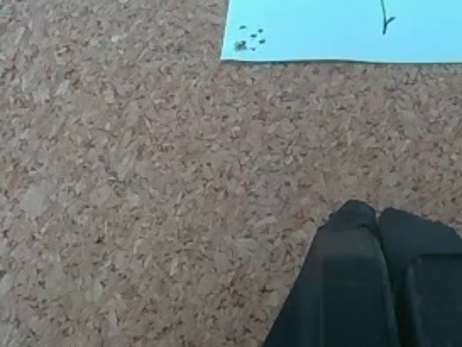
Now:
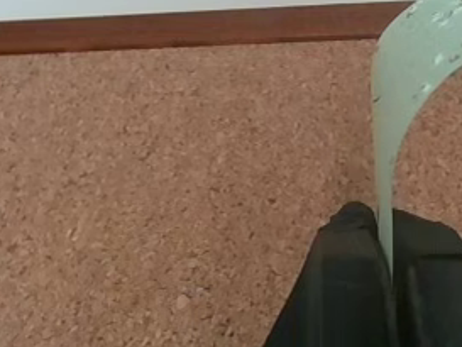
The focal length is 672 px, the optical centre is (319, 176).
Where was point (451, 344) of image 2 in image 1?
on the gripper
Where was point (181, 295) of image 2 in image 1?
out of view
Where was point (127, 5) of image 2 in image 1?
out of view
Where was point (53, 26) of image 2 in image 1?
out of view
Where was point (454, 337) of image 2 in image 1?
on the gripper
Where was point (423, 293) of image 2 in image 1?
on the gripper
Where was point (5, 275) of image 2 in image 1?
out of view
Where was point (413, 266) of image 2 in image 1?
on the gripper
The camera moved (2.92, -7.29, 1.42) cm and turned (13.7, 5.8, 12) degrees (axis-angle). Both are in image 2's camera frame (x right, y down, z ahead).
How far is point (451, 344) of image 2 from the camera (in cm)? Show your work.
Match in image 1: it moves with the camera, so can't triangulate
Depth ≈ 6.3 cm
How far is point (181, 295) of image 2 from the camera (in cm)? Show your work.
Match in image 1: out of view, so can't triangulate
Depth ≈ 15.9 cm
